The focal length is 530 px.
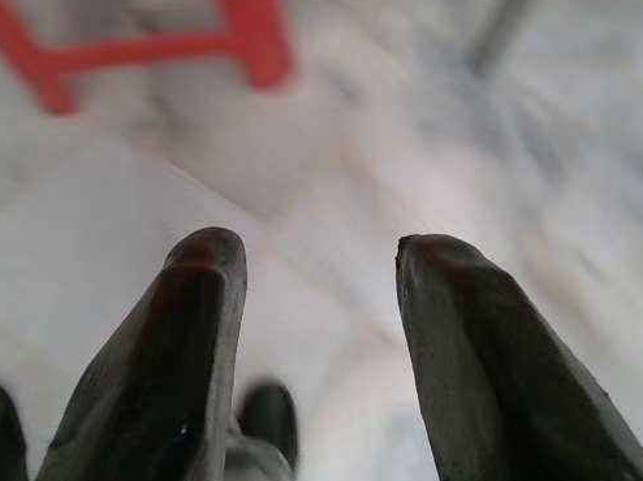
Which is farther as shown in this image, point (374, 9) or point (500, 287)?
point (374, 9)

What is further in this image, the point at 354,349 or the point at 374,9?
the point at 374,9

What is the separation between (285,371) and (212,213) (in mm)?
210

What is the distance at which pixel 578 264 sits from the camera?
2.173ft

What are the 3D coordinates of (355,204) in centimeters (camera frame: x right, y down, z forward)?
(4.2, -4.5, 65.3)

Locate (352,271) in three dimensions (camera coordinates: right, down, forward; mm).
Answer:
(36, 37, 644)

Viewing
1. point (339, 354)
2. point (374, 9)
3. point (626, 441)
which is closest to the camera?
point (626, 441)

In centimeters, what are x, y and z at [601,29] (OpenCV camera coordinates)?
(41.2, -31.2, 78.0)

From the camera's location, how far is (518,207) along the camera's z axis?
2.179 ft

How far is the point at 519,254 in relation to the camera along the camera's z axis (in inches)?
25.90

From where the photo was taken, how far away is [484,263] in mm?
81

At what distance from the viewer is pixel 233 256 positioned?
0.279ft

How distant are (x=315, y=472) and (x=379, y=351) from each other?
156mm

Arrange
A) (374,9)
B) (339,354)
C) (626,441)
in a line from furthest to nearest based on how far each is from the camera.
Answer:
(374,9), (339,354), (626,441)

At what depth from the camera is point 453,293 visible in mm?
74

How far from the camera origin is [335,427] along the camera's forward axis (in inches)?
24.46

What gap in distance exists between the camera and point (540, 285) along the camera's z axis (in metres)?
0.656

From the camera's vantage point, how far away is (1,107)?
0.740 metres

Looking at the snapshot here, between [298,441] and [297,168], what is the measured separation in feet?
1.068

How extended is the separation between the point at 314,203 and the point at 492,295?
582mm

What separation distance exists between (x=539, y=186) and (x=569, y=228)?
62mm

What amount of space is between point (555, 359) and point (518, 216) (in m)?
0.638
